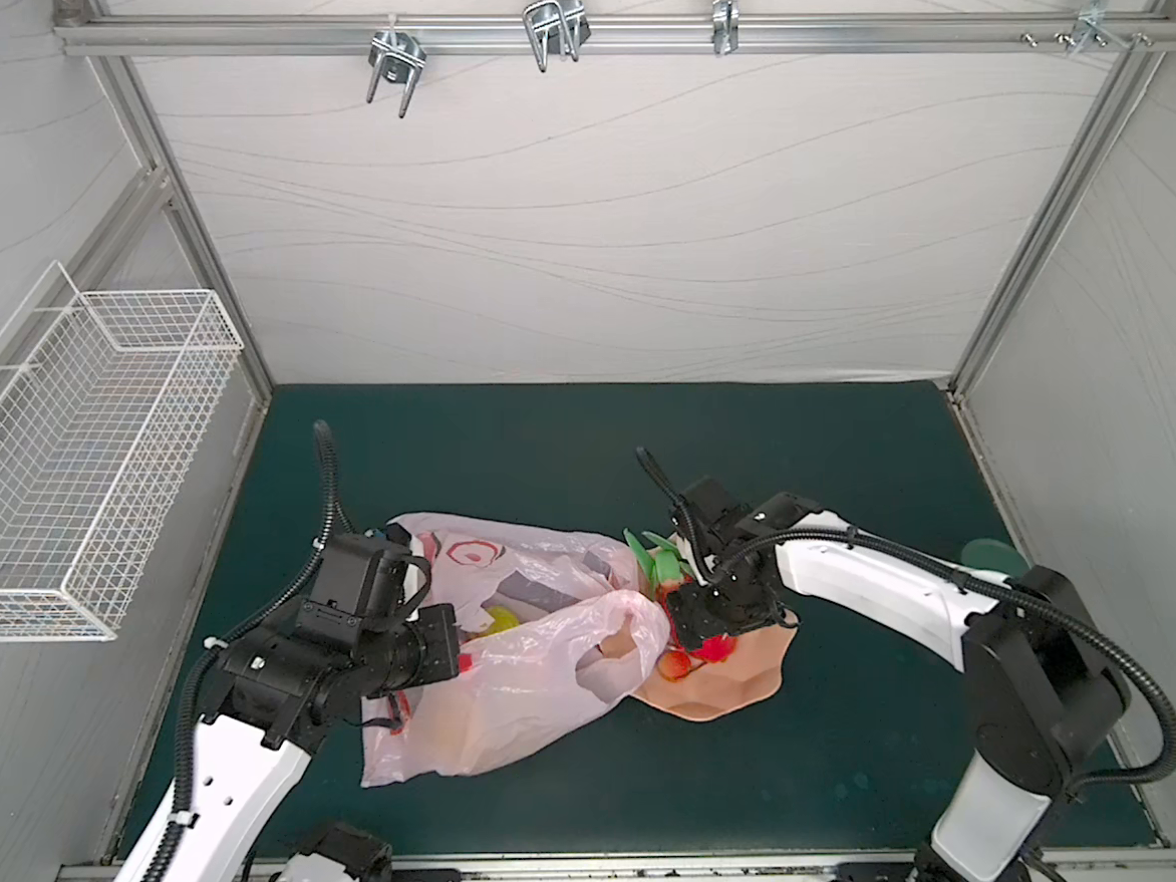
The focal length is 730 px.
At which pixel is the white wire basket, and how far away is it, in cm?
(83, 424), 75.9 cm
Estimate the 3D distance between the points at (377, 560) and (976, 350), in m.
1.06
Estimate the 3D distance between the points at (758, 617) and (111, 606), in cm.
61.5
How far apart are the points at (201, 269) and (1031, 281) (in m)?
1.22
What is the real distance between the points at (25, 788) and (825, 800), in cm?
83.3
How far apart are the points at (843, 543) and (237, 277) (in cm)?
95.6
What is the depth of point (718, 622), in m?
0.80
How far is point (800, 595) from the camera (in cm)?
64.2
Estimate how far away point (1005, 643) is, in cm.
47.3
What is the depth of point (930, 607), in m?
0.52
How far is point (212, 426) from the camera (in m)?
0.76
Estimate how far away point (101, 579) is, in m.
0.59
